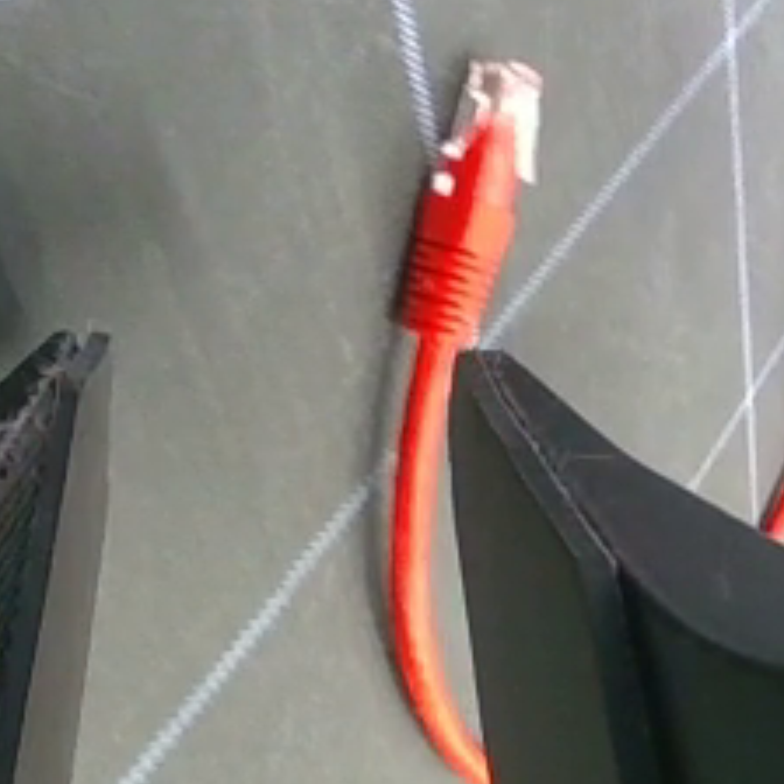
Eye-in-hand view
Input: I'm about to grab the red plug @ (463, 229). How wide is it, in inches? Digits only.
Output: 0.5
